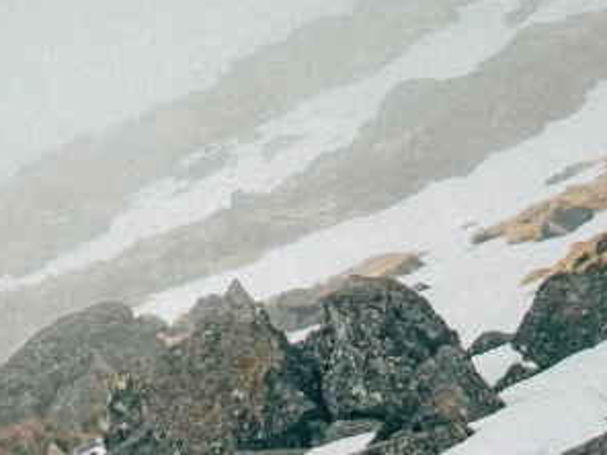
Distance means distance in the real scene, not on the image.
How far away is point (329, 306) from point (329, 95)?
204 feet

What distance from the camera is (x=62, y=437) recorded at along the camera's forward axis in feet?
57.2

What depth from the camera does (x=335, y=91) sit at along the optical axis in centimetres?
7356

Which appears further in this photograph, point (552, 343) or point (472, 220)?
point (472, 220)

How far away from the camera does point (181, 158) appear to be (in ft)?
236

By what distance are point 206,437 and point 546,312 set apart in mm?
4768

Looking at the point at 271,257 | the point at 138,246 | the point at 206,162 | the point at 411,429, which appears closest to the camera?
the point at 411,429

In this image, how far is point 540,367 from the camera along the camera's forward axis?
11.8 meters

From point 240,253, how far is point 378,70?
3174cm

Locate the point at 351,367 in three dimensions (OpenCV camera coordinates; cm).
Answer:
(57, 184, 1152)

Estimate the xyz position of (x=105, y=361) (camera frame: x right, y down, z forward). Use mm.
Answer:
(-5046, 3433, 21040)

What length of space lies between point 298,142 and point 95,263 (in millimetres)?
19200

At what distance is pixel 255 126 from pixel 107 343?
52.4 m

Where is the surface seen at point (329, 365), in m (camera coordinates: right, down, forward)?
(0.28, 1.86, 11.71)

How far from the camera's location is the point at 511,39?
65.3 metres

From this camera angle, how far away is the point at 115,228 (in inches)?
2423

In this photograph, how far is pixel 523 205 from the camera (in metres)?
34.6

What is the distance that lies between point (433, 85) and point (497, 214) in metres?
27.2

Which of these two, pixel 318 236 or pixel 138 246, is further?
pixel 138 246

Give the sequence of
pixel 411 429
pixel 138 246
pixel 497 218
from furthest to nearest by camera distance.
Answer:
pixel 138 246 > pixel 497 218 > pixel 411 429

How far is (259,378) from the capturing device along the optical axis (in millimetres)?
11662

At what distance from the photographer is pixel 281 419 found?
11323 millimetres

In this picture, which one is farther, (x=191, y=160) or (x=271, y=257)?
(x=191, y=160)
